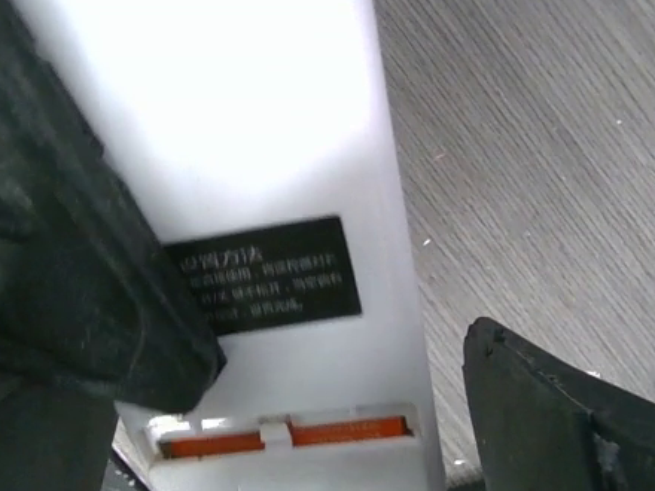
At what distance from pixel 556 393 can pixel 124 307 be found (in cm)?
6.3

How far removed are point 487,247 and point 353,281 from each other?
163mm

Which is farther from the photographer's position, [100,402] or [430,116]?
[430,116]

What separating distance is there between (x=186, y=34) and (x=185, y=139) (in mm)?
13

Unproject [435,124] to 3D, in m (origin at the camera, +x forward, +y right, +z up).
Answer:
(0.236, 0.039, 0.044)

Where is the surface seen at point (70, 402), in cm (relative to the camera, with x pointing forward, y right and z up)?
(11.2, -4.6, -2.8)

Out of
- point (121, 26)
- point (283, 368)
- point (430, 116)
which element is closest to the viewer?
point (121, 26)

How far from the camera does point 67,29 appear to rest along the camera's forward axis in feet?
0.24

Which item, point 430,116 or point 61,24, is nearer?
point 61,24

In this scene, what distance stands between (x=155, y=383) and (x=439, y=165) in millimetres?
169

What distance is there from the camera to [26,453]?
0.310ft

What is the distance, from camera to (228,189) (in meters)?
0.08

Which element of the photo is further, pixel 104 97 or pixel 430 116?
pixel 430 116

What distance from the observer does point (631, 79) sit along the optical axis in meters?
0.22

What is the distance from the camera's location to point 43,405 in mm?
101

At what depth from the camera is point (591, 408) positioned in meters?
0.09

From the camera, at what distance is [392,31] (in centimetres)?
23.0

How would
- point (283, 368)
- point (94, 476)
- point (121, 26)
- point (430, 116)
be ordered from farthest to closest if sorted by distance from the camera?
point (430, 116)
point (94, 476)
point (283, 368)
point (121, 26)

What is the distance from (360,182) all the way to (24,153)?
0.04 meters

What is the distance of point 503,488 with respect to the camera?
0.12 meters

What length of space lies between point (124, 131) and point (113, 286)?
2.0cm

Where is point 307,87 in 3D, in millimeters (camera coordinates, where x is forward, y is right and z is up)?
(77, -2, 19)

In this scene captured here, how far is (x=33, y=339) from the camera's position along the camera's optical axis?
0.293ft
